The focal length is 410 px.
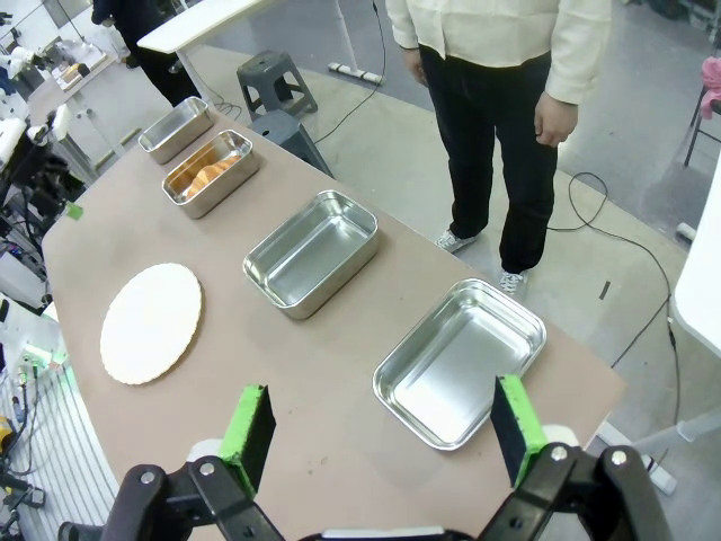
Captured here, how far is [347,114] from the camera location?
2302mm

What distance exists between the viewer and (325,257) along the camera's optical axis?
0.606m

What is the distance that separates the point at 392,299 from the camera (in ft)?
1.789

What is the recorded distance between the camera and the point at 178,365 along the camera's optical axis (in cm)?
57.0

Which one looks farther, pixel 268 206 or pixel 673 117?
pixel 673 117

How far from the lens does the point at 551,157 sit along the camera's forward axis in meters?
0.951

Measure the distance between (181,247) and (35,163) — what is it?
31.6cm

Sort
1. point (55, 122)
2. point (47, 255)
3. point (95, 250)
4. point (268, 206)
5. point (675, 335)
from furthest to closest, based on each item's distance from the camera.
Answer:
point (675, 335), point (47, 255), point (95, 250), point (268, 206), point (55, 122)

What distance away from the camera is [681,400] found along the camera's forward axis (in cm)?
103.4

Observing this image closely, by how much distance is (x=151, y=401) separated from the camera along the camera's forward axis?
1.797 feet

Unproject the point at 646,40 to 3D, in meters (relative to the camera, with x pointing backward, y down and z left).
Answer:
(-2.076, -1.745, -2.084)

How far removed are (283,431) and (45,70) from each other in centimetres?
305.6

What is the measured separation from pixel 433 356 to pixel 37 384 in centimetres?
96.7

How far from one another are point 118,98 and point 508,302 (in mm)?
3606

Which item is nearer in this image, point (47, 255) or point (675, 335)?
point (47, 255)

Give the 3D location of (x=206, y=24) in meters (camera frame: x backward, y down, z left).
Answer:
(-1.257, -0.964, 0.587)

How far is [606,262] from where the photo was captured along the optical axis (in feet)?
4.531

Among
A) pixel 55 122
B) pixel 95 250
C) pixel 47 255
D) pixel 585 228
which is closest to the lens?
pixel 55 122

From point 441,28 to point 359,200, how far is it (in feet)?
1.349

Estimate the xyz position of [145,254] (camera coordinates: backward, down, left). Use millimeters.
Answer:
(-722, -48, 422)

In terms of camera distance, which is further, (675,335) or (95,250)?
(675,335)

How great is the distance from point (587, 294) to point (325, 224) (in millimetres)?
1151

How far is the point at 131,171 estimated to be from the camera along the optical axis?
90.5 centimetres
